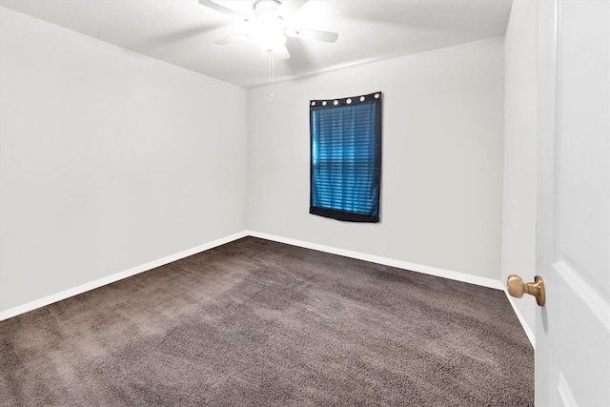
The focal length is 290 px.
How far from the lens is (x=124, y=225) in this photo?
3.10 m

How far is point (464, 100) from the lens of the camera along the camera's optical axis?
2.86m

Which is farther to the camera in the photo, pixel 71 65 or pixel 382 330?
pixel 71 65

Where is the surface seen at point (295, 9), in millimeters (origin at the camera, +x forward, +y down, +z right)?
(1955, -1315, -61)

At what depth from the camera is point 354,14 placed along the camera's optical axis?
234 centimetres

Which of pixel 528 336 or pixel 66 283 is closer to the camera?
pixel 528 336

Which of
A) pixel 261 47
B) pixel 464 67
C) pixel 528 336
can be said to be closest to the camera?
pixel 528 336

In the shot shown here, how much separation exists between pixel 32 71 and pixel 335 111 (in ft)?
9.61

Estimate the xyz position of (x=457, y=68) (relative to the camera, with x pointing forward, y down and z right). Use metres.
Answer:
(2.89, -1.35, 1.53)

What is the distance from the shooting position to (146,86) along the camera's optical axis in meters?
3.21

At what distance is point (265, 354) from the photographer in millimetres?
1861

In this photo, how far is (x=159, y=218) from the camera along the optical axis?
3459 mm

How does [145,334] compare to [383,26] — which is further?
[383,26]

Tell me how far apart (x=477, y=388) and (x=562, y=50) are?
1702 millimetres

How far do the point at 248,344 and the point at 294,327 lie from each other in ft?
1.21

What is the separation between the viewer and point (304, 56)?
322cm

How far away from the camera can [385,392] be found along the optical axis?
5.07 ft

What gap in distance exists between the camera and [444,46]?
291cm

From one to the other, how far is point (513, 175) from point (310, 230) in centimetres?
248

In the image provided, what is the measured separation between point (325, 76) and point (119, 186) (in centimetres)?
276

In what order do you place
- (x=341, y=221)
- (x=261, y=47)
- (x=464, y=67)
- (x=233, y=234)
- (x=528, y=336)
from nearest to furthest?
(x=528, y=336), (x=261, y=47), (x=464, y=67), (x=341, y=221), (x=233, y=234)

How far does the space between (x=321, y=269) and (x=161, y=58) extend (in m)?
3.01

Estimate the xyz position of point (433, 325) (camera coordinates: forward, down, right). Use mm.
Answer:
(2186, 923, 969)
